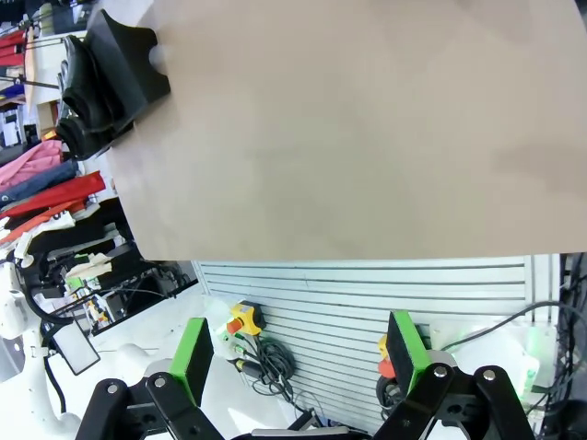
Operator: Need depth of pixel [487, 23] from the camera.
Robot: about 0.250m
Operator: What depth does the camera see pixel [87, 126] at?
Robot: about 0.639m
Operator: Given pixel [298, 380] and pixel [563, 81], return the one farther from the camera.
Robot: pixel [298, 380]
Operator: Can you tell how far pixel [242, 73] is from the camera?
Robot: about 0.480m
Operator: How far is pixel [551, 386] located from pixel [361, 277]?
Robot: about 0.437m
Operator: which one is more distant pixel [361, 277] or pixel [551, 386]
Robot: pixel [361, 277]
